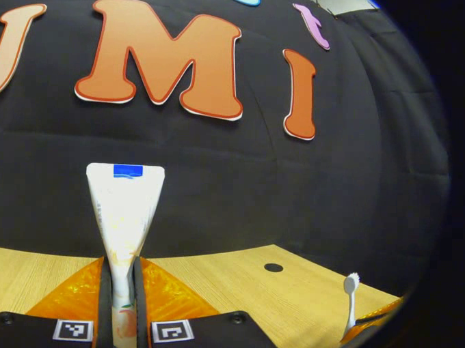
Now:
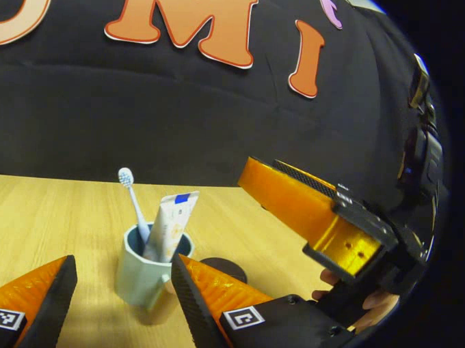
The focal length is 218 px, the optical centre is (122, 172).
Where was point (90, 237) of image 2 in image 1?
hidden
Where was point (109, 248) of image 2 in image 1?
hidden
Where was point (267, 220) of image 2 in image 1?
[271, 286]
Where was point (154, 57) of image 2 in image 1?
[130, 118]
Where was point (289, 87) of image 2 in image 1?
[285, 132]
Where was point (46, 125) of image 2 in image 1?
[20, 196]
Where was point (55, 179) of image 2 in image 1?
[34, 252]
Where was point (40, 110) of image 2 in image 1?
[13, 180]
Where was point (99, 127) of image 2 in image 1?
[75, 199]
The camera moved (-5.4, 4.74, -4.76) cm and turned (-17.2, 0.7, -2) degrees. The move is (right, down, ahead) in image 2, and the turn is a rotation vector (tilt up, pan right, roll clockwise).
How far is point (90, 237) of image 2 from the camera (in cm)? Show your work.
In image 1: hidden, so can't triangulate
Depth ≈ 38.3 cm
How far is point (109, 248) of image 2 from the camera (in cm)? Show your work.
In image 1: hidden, so can't triangulate
Depth ≈ 35.8 cm
